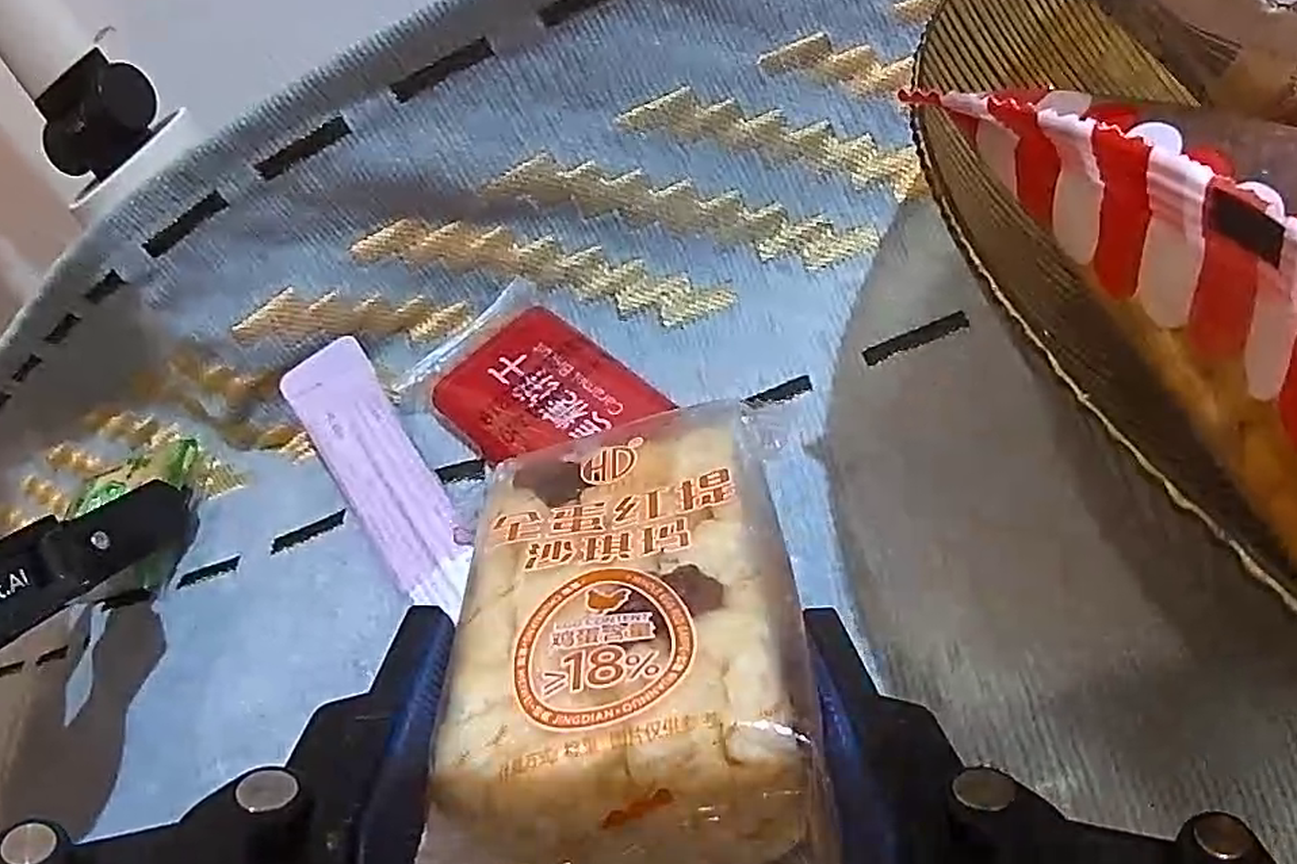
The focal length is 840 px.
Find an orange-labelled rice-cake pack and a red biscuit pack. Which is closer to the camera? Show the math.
Orange-labelled rice-cake pack: pixel (623, 677), depth ~ 10.1 cm
Red biscuit pack: pixel (548, 393), depth ~ 19.3 cm
Compare the depths: 10.1 < 19.3
Closer to the camera: orange-labelled rice-cake pack
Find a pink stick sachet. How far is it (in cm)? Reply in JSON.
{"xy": [386, 461], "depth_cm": 19.1}
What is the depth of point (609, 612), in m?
0.110
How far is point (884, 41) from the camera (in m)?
0.201
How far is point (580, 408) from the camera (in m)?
0.189
